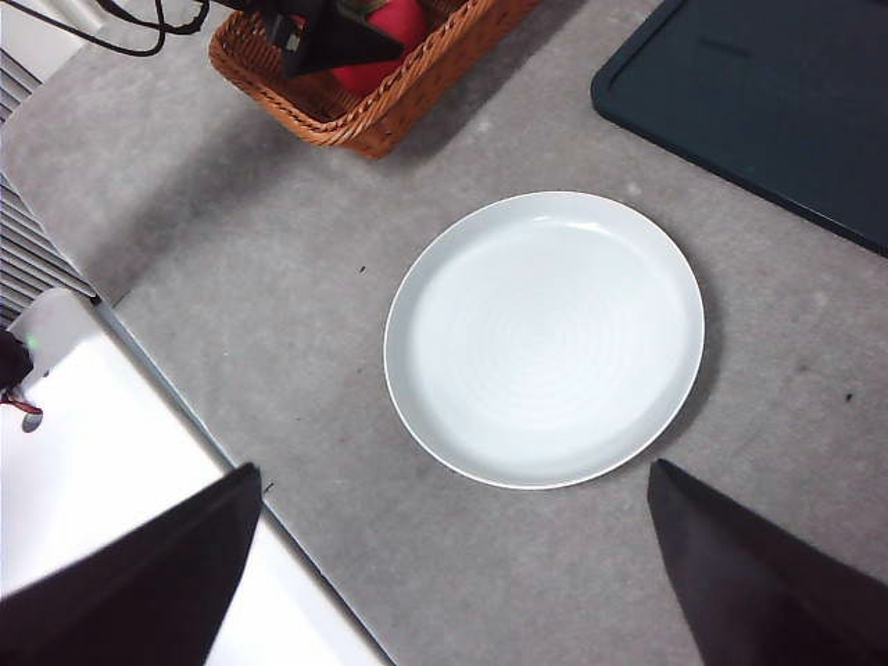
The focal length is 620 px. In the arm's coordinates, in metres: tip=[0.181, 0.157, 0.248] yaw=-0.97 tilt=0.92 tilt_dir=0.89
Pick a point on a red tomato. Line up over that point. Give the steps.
Red tomato: at (368, 77)
Going straight down, the gripper lands at: (609, 597)
Error right in the image ≈ -0.131 m
Error up in the image ≈ 0.354 m
Image right, in the arm's axes = (cos(yaw), sin(yaw)) = (cos(-0.97), sin(-0.97)) = (0.565, -0.825)
Image up, in the arm's axes = (-sin(yaw), cos(yaw)) = (0.825, 0.565)
Move = error right × image right + error up × image up = -0.131 × (0.565, -0.825) + 0.354 × (0.825, 0.565) = (0.218, 0.308) m
Goal = tip + move = (0.181, 0.157) + (0.218, 0.308) = (0.399, 0.465) m
Distance to move = √(0.218² + 0.308²) = 0.377 m
Lined up to begin with (within 0.02 m)? 0.377 ≥ 0.02, so no
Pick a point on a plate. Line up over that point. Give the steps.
Plate: at (544, 343)
Going straight down, the gripper lands at: (609, 597)
Error right in the image ≈ -0.022 m
Error up in the image ≈ 0.138 m
Image right, in the arm's axes = (cos(yaw), sin(yaw)) = (cos(-0.97), sin(-0.97)) = (0.565, -0.825)
Image up, in the arm's axes = (-sin(yaw), cos(yaw)) = (0.825, 0.565)
Move = error right × image right + error up × image up = -0.022 × (0.565, -0.825) + 0.138 × (0.825, 0.565) = (0.101, 0.096) m
Goal = tip + move = (0.181, 0.157) + (0.101, 0.096) = (0.282, 0.253) m
Distance to move = √(0.101² + 0.096²) = 0.139 m
Lined up to begin with (within 0.02 m)? 0.139 ≥ 0.02, so no
